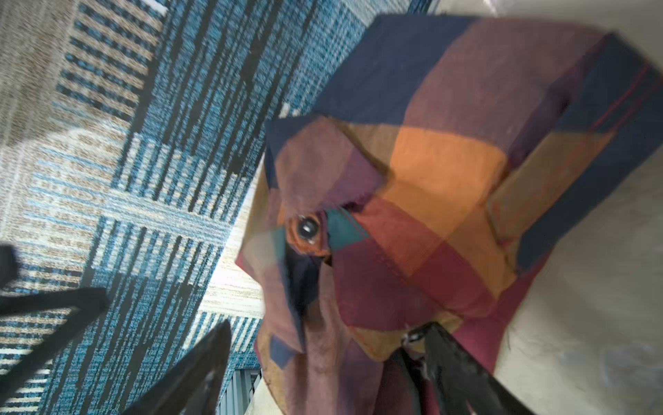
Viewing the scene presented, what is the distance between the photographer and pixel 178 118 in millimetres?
274

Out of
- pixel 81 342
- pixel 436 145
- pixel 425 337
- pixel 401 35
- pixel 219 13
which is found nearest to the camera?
pixel 425 337

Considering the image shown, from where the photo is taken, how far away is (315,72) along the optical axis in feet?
1.05

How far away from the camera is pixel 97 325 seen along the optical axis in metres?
0.31

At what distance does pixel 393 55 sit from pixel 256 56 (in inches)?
8.23

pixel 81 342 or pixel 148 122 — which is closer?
pixel 148 122

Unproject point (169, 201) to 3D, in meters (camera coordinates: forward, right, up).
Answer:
(0.298, -0.203, 0.005)

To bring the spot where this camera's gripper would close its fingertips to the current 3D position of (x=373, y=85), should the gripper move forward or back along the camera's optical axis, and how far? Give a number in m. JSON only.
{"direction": "forward", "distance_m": 0.055}

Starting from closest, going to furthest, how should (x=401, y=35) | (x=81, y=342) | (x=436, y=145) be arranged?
(x=436, y=145) < (x=401, y=35) < (x=81, y=342)

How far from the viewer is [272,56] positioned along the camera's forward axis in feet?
0.96

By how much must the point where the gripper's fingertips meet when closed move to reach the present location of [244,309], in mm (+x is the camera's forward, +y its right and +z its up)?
(300, -140, -115)

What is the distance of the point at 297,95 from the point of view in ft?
1.05

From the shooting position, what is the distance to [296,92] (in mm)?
318

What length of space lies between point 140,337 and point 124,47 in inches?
13.85

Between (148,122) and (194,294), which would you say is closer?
(148,122)

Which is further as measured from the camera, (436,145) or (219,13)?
(219,13)

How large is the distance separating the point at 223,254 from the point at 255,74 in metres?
0.24

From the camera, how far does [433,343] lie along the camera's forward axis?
8.8cm

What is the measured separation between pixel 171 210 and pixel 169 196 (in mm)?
18

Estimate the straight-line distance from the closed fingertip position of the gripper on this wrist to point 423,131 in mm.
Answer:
102

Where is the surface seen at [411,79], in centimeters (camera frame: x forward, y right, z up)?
(12.9, 4.6, 6.5)

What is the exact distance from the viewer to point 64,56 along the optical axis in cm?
22.4

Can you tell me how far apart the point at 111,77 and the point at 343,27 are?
27.6cm

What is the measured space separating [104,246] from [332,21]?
1.291 ft

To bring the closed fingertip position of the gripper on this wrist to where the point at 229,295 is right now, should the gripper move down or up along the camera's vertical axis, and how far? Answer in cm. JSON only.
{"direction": "down", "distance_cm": 8.5}

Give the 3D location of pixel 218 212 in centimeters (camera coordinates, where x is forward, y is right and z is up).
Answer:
(32.7, -15.3, -1.0)

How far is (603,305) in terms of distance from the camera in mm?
105
